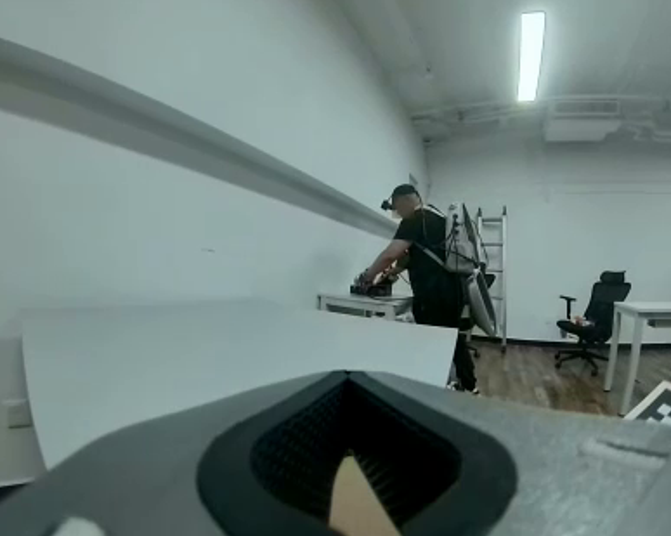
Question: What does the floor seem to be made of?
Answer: Wood or wood-look planks.

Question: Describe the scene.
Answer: A person in dark clothes and a cap, wearing a backpack-like device, stands at a white table in a plain white room. A ladder, a black office chair and another white table are farther back, under a bright ceiling light. A large white surface and part of a grey and black gripper fill the foreground.

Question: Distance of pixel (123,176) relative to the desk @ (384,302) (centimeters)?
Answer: 140cm or so.

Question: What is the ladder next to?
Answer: The ladder is leaning upright near the back wall, just behind the person with the backpack.

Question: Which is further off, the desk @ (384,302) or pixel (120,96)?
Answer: It would be the desk @ (384,302).

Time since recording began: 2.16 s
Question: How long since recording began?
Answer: It has been 2.16 s since recording began.

